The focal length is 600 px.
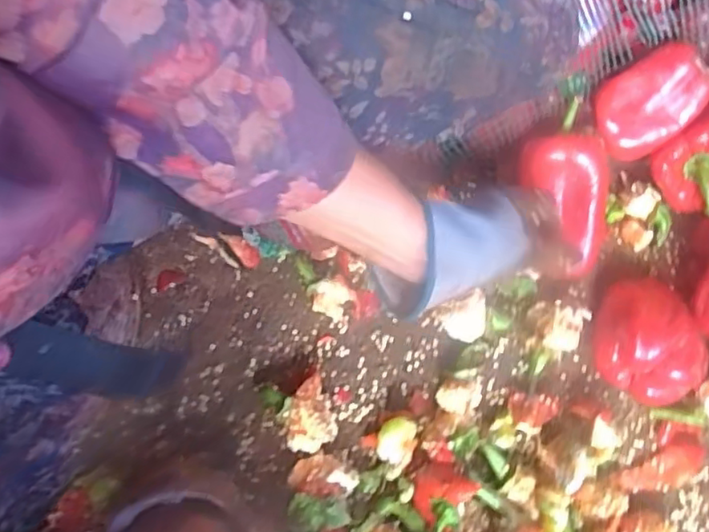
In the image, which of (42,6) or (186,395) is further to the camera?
(186,395)

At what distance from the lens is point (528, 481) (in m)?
0.46

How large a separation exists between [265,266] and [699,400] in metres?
0.38

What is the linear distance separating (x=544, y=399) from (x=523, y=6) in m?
0.32

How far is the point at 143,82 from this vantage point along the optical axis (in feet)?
0.79

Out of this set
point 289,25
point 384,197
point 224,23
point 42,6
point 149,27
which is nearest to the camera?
point 42,6

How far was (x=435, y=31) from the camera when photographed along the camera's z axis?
0.30 meters

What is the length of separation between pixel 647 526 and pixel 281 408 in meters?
0.29

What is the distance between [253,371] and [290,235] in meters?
0.13

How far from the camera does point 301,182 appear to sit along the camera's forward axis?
321 mm

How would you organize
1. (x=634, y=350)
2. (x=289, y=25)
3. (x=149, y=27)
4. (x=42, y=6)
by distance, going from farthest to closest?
(x=634, y=350)
(x=289, y=25)
(x=149, y=27)
(x=42, y=6)

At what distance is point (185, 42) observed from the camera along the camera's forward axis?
0.775 ft

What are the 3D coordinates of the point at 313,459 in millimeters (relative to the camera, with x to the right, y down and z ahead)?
(-26, 149, 497)

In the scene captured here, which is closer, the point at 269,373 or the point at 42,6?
the point at 42,6

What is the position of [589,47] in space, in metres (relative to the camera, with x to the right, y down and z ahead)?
(0.181, -0.168, 0.421)

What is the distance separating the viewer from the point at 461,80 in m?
0.32

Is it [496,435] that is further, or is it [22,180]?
[496,435]

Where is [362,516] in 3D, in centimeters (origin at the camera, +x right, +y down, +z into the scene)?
(1.2, 19.2, 48.9)

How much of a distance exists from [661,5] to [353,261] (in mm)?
321

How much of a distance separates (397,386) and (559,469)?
0.481ft

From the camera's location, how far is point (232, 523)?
436mm

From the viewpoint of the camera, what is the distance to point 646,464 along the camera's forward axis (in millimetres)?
454

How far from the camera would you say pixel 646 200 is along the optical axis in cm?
48.2
